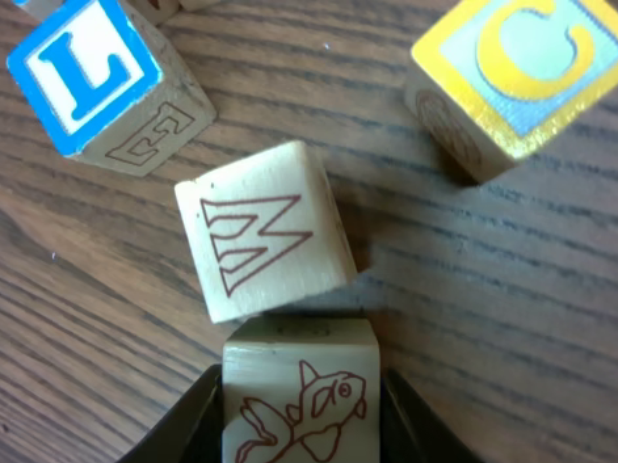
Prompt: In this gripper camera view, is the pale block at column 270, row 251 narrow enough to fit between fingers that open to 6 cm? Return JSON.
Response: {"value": true}

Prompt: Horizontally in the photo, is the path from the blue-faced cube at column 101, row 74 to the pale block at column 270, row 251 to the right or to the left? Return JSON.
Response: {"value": "right"}

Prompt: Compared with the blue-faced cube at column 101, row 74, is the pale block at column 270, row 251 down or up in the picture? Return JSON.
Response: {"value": "down"}

